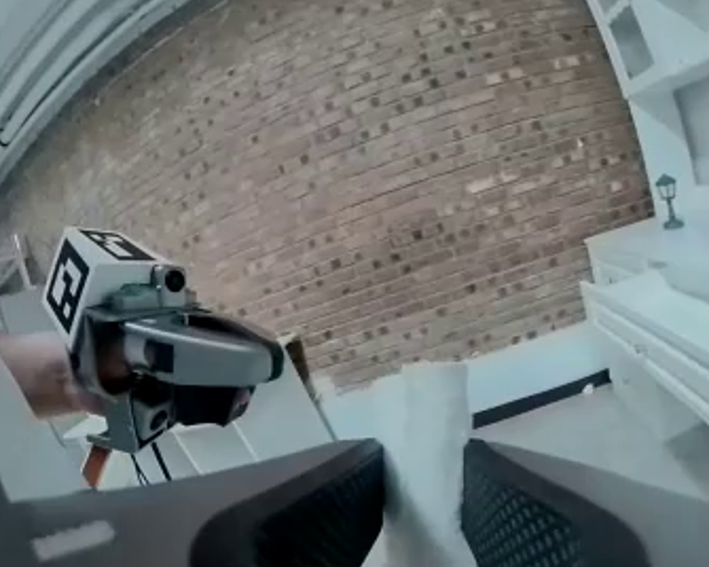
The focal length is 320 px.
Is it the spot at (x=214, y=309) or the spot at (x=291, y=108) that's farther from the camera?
the spot at (x=214, y=309)
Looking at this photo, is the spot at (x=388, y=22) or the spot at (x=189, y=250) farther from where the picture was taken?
the spot at (x=189, y=250)
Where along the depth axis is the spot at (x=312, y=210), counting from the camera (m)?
1.4 m
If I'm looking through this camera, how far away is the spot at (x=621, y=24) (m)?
0.7 m
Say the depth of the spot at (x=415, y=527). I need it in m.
0.1 m
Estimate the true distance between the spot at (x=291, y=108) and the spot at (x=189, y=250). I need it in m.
0.8 m
